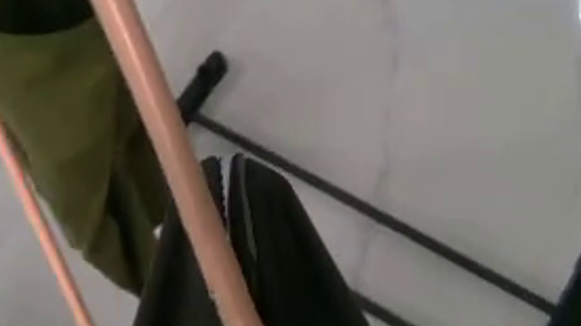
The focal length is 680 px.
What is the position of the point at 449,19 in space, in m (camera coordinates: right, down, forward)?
(0.285, -0.263, 1.336)

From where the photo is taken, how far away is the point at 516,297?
113.8 centimetres

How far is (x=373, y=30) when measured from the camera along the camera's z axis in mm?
1328

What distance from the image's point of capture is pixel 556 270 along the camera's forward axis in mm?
1159

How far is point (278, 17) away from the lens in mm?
1340

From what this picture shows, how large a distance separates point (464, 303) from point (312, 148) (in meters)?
0.36

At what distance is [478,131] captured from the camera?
4.105 feet

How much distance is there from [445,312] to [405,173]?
24.4 cm

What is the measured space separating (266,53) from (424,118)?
1.024 feet

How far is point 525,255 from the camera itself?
3.829 feet

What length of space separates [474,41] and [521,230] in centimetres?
36.1

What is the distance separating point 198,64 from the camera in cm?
130.6

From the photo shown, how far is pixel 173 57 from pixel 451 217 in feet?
1.92

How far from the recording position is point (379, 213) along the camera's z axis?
1187 mm

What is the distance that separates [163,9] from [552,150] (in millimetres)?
758

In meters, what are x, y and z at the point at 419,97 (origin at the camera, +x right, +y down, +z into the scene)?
(0.224, -0.115, 1.276)

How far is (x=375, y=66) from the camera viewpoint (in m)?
1.30

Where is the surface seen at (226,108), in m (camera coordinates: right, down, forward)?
(-0.122, -0.101, 1.267)
